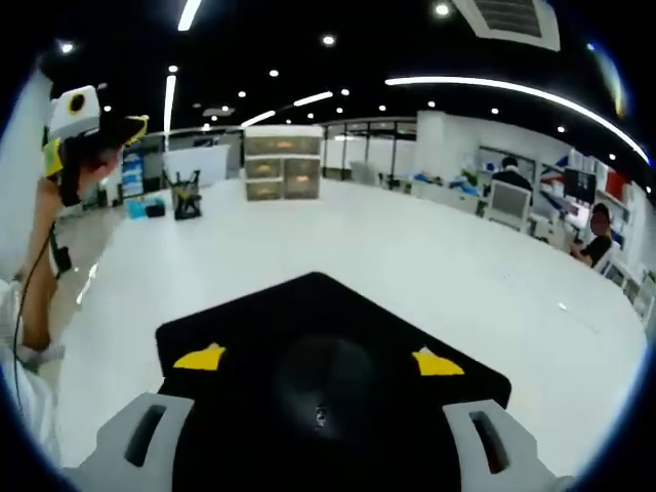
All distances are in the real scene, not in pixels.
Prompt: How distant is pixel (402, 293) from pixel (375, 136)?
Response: approx. 251in

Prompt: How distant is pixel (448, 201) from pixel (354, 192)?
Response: approx. 76in

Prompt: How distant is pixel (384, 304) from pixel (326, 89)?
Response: approx. 214in

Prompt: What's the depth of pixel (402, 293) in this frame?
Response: approx. 9in

